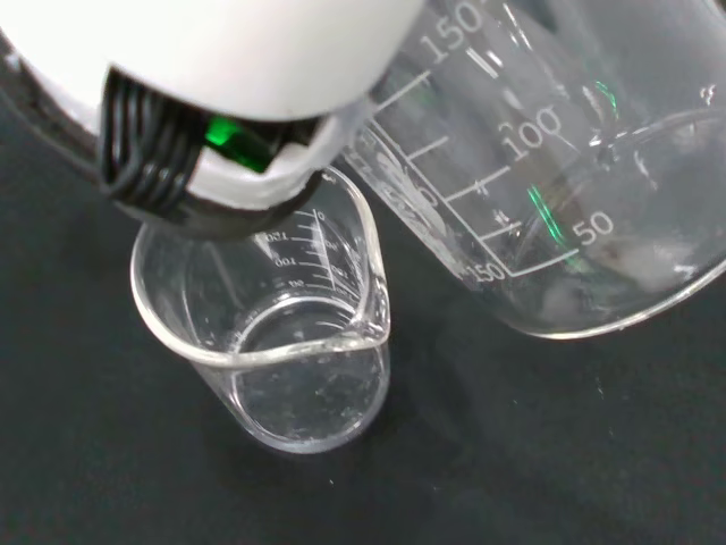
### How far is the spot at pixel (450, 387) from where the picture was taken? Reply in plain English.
About 26.9 centimetres.

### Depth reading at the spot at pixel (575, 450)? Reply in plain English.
The spot at pixel (575, 450) sits about 25.3 centimetres away.

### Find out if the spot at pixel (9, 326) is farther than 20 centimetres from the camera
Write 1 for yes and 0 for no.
1

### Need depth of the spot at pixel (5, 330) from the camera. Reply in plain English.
Roughly 29.6 centimetres from the viewpoint.

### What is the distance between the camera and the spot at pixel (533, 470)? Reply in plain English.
The spot at pixel (533, 470) sits about 25.0 centimetres away.

